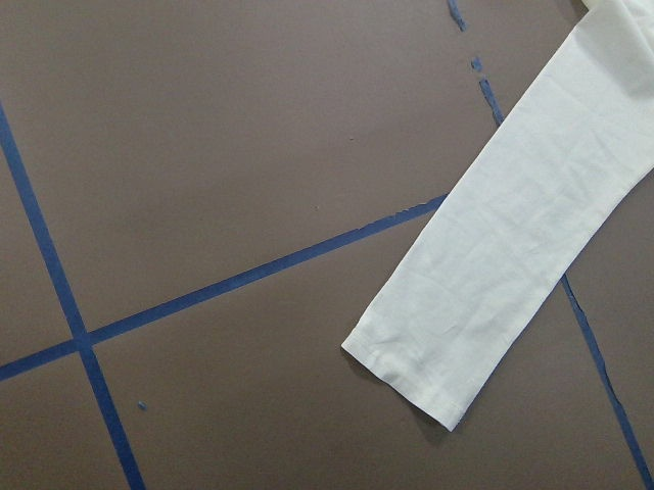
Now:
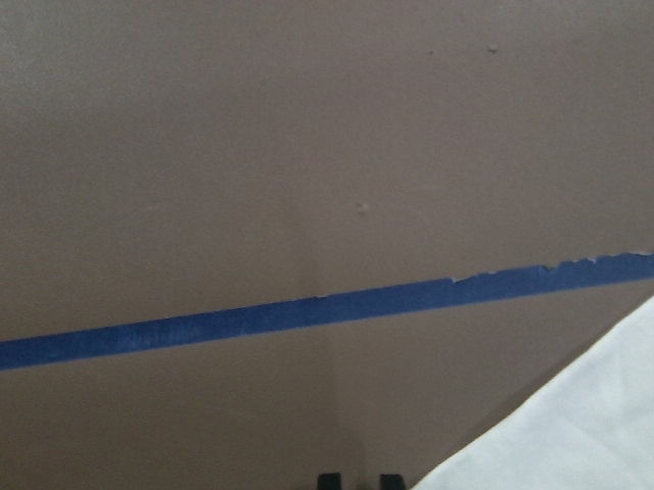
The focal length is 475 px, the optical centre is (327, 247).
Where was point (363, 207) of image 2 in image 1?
[317, 208]
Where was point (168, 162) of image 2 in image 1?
[234, 206]
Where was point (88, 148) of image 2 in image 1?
[198, 207]
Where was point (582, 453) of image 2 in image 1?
[422, 283]
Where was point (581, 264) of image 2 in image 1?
[403, 212]
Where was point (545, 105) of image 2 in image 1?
[375, 156]
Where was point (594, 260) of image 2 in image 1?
[407, 210]
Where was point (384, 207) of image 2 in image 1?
[325, 206]
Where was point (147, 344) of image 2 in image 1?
[242, 283]
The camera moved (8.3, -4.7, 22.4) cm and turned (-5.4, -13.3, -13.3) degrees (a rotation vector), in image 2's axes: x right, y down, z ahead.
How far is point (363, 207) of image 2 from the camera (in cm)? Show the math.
Match in image 1: (317, 208)
Lens distortion: small
Without the rotation = (317, 208) rotated by (5.4, 13.3, 13.3) degrees = (443, 173)
Disparity in x = 443 - 363 = 80 px
Pixels from centre = 443 - 327 = 116 px
Depth = (focal length · move right - pixels from centre · move ahead) / disparity = (475 · 8.3 - 116 · 22.4) / 80 = (3942.5 - 2598.4) / 80 = 1344.1 / 80 = 16.8 cm
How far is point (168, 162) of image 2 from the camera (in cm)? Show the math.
Match in image 1: (234, 206)
Lens distortion: small
Without the rotation = (234, 206) rotated by (5.4, 13.3, 13.3) degrees = (361, 154)
Disparity in x = 361 - 168 = 193 px
Pixels from centre = 361 - 327 = 34 px
Depth = (focal length · move right - pixels from centre · move ahead) / disparity = (475 · 8.3 - 34 · 22.4) / 193 = (3942.5 - 761.6) / 193 = 3180.9 / 193 = 16.5 cm
